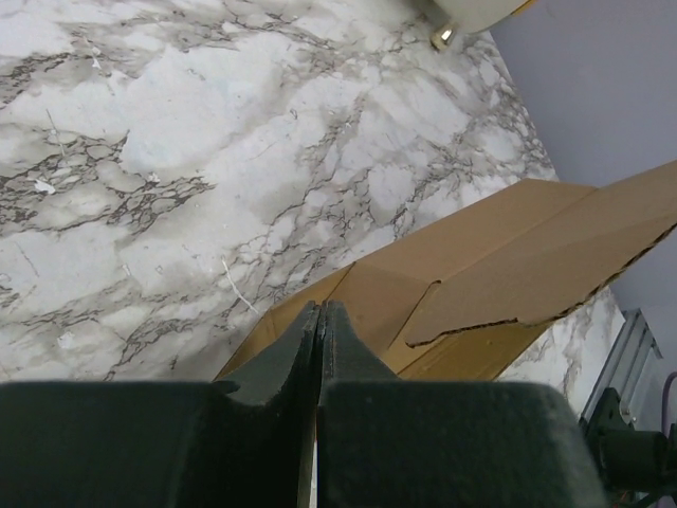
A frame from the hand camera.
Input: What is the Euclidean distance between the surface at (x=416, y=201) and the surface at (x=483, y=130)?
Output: approx 20.2 cm
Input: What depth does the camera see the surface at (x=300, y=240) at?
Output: About 30.2 cm.
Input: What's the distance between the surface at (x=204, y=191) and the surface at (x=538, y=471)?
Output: The distance is about 26.4 cm.
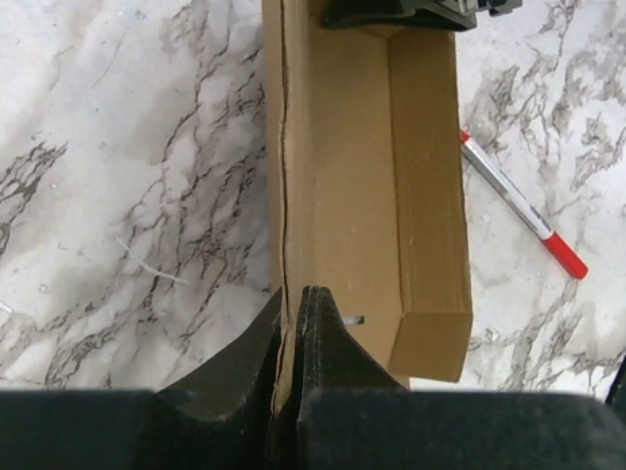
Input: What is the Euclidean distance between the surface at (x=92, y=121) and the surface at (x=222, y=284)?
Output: approx 10.3 cm
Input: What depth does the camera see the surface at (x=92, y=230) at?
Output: About 25.5 cm.
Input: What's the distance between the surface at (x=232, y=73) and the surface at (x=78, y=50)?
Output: The distance is about 7.7 cm.
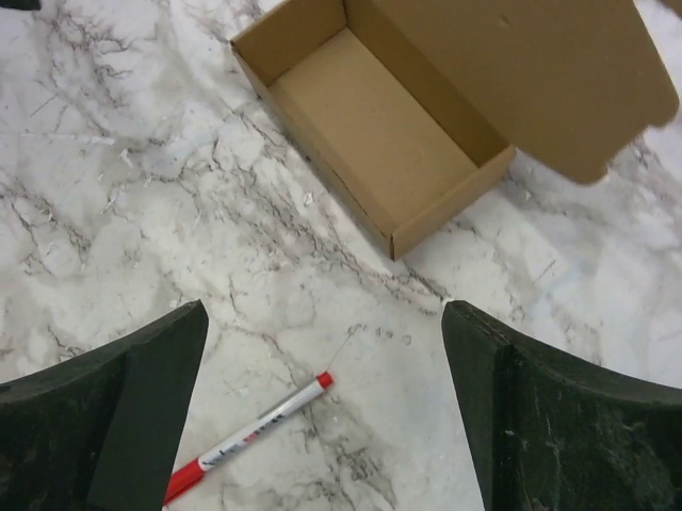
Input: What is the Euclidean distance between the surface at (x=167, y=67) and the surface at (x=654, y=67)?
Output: approx 33.8 cm
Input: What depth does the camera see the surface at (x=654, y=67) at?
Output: About 16.6 cm.
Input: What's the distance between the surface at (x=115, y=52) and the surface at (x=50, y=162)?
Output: The distance is about 11.0 cm.
